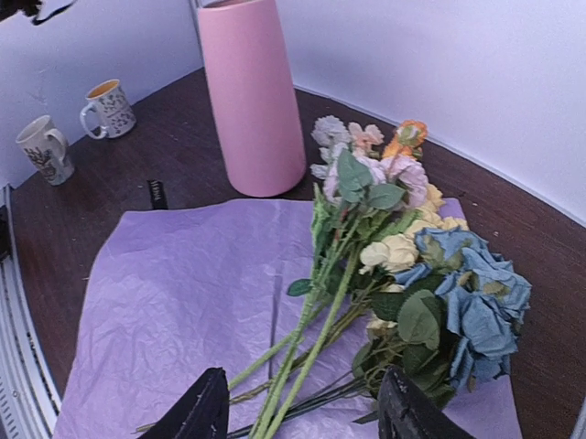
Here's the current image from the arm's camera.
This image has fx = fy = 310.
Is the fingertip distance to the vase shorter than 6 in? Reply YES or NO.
NO
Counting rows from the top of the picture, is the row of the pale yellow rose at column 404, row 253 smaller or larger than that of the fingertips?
The row number is smaller for the pale yellow rose at column 404, row 253.
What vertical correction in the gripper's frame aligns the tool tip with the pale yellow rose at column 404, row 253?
Go 2.5 in down.
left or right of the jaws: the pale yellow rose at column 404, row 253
I'm going with right.
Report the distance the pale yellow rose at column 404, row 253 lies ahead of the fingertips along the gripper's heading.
7.6 in.
